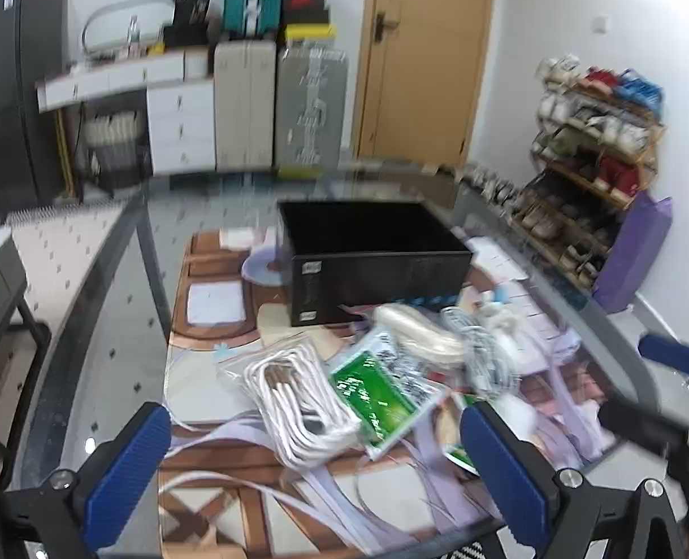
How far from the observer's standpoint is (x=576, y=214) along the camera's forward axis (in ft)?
4.397

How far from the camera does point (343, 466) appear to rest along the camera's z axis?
197 millimetres

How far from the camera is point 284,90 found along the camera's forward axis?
1513mm

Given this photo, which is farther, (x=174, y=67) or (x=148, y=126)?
(x=148, y=126)

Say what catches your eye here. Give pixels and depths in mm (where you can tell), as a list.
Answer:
- black box (375, 256): 260 mm
- wooden door (424, 42): 1905 mm
- green packet (375, 397): 231 mm
- grey cable coil (482, 357)
- shoe rack (596, 153): 1234 mm

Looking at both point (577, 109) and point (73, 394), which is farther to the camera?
point (577, 109)

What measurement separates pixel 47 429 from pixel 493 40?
289.7cm

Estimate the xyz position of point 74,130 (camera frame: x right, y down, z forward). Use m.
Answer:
(-1.619, -0.968, 1.505)

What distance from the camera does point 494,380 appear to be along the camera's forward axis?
0.832 ft

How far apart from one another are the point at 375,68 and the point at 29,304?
225.6 centimetres

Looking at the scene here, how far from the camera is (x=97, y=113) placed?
5.152ft

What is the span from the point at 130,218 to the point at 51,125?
1767 millimetres

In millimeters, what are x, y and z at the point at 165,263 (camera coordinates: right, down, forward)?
(-202, -21, 357)

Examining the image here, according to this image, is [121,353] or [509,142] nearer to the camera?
[121,353]

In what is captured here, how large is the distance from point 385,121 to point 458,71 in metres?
0.695

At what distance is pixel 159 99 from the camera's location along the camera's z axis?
1368mm

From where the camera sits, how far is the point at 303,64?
1437mm

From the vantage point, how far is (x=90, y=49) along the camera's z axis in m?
1.290
